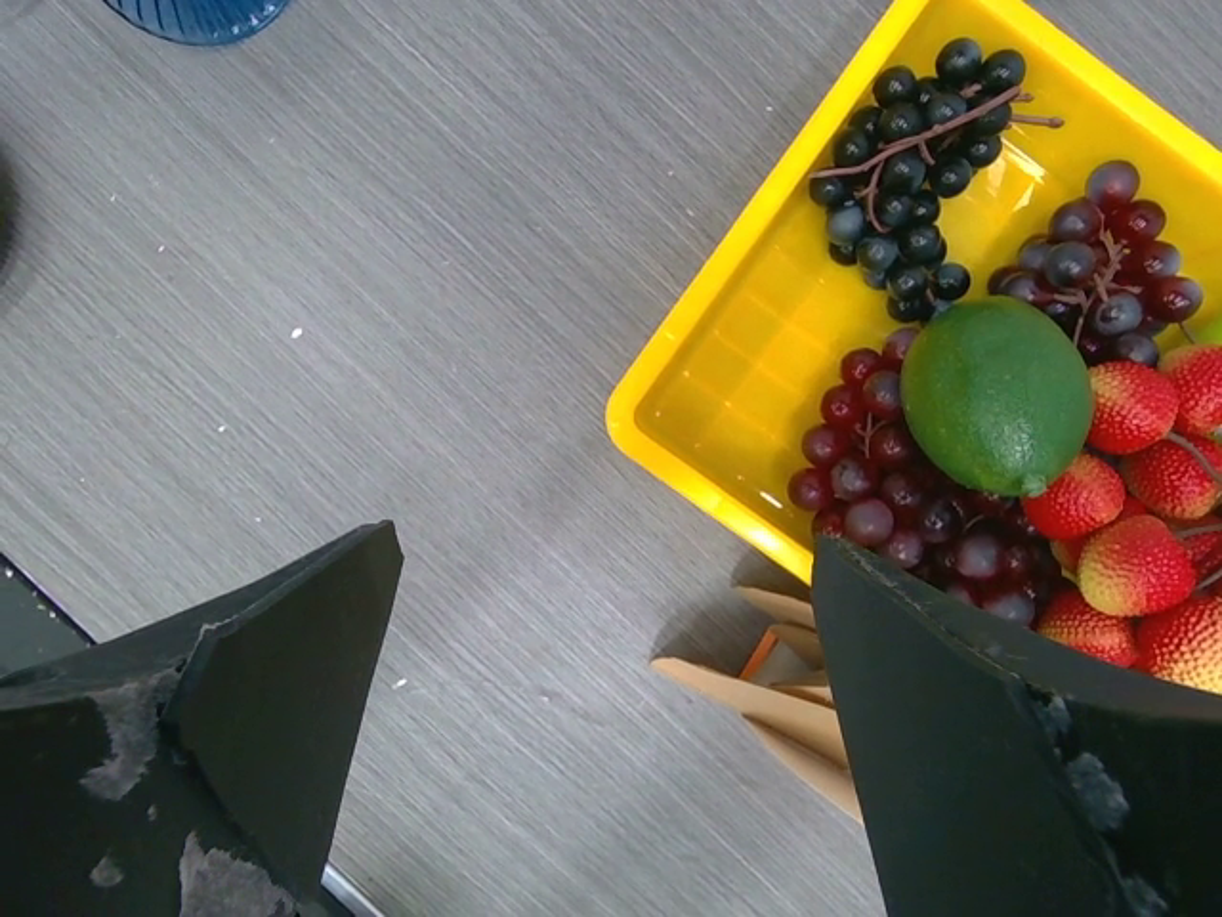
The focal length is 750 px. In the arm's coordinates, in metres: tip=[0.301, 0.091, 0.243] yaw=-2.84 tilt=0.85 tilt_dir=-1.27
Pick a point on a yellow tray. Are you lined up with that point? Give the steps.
Yellow tray: at (715, 405)
Spot straight below the gripper: (607, 484)
Gap right in the image: about 0.054 m
Gap up in the image: about 0.040 m
Image right, in the arm's axes = (cos(yaw), sin(yaw)) = (cos(-2.84), sin(-2.84)) = (-0.955, -0.297)
Image up, in the arm's axes = (-sin(yaw), cos(yaw)) = (0.297, -0.955)
Move = gap right * image right + gap up * image up = 0.054 * (-0.955, -0.297) + 0.040 * (0.297, -0.955) = (-0.040, -0.054) m
Target = tip + move = (0.301, 0.091) + (-0.040, -0.054) = (0.261, 0.037) m
Distance to move = sqrt((-0.040)^2 + (-0.054)^2) = 0.067 m
Lined up (within 0.02 m)? 0.067 >= 0.02, so no
